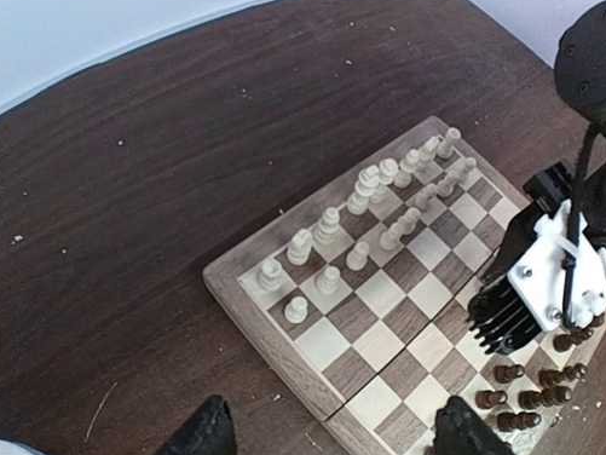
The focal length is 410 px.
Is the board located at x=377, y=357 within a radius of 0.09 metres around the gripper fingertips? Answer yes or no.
no
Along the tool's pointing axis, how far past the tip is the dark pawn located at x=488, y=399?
0.122 metres
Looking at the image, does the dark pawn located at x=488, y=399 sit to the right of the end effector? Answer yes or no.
yes
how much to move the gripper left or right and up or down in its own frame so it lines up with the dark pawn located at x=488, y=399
right 0.115 metres / down 0.154 metres
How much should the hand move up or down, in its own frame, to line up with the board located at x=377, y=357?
down 0.131 metres
